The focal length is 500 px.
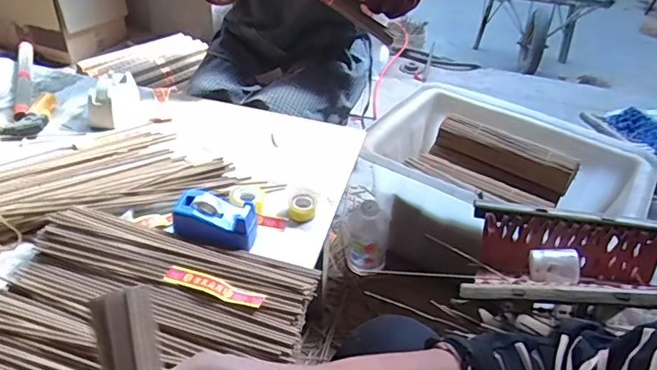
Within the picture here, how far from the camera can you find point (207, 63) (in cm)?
107.9

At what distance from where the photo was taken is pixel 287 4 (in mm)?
1010

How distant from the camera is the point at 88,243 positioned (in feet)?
1.863

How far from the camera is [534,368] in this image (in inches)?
12.85

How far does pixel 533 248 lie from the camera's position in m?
0.815

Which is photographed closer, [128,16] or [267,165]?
[267,165]

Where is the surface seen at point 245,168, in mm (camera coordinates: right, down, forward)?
(-124, -24, 747)

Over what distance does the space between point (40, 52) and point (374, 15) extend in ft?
4.916

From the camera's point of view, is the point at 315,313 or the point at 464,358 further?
the point at 315,313

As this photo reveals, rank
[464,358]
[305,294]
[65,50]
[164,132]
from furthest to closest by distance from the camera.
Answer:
[65,50] → [164,132] → [305,294] → [464,358]

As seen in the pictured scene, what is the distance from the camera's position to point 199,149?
2.584 feet

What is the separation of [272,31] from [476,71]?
1240 mm

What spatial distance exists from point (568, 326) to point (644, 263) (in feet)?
1.798

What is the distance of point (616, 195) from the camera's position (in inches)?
42.44

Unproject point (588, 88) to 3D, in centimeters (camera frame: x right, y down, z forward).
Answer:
(108.0, -40.0, 208.6)

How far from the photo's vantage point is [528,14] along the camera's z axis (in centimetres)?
248.6

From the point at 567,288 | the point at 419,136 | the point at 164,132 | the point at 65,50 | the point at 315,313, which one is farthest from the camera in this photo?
the point at 65,50

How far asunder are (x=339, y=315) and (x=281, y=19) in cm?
64.4

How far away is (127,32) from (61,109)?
1.379m

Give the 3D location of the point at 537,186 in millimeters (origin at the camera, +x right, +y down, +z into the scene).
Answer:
(464, 4, 1110)

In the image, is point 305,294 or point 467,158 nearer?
point 305,294

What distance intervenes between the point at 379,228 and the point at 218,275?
604mm

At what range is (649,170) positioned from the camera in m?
1.072
